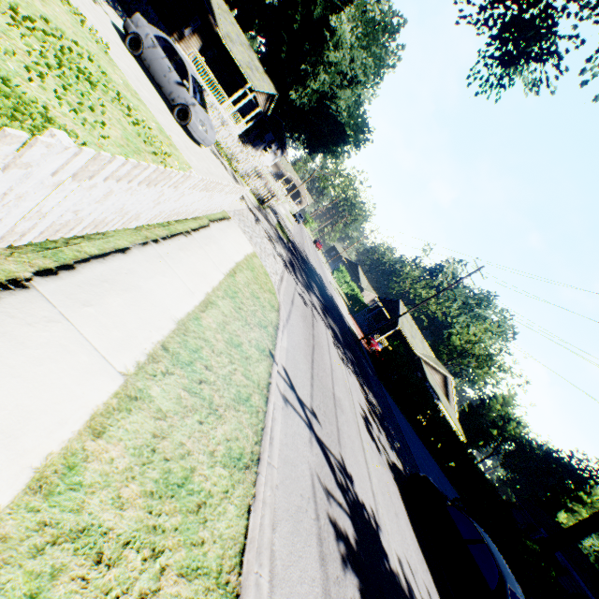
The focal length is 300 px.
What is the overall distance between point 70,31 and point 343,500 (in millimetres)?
12006

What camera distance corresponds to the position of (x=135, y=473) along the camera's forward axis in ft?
7.70

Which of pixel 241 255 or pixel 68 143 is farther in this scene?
pixel 241 255

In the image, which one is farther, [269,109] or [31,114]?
[269,109]

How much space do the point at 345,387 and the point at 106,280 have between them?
9714 mm

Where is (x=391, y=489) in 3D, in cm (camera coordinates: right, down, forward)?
(276, 569, 895)

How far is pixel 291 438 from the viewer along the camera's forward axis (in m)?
5.24

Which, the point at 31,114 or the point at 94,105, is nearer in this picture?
the point at 31,114

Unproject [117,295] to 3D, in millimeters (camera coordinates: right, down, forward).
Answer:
(-2010, -46, 3307)

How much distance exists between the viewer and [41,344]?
228 centimetres

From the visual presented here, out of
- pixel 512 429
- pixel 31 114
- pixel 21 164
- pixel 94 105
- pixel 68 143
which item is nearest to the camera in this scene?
pixel 21 164

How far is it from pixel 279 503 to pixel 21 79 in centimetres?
685

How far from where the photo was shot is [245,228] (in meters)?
11.7

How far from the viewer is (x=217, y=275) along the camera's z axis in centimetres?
622

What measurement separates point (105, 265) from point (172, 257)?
1559 millimetres

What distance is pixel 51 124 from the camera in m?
4.18

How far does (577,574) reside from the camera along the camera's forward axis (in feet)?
64.8

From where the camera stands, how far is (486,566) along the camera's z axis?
7.82m

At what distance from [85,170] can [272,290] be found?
744 cm

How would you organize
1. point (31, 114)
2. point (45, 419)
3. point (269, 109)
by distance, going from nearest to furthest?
point (45, 419) → point (31, 114) → point (269, 109)

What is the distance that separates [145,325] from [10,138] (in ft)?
7.33

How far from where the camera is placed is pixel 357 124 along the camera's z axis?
3164 centimetres

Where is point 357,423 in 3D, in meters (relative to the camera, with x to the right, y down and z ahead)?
(1.88, 4.06, 9.80)
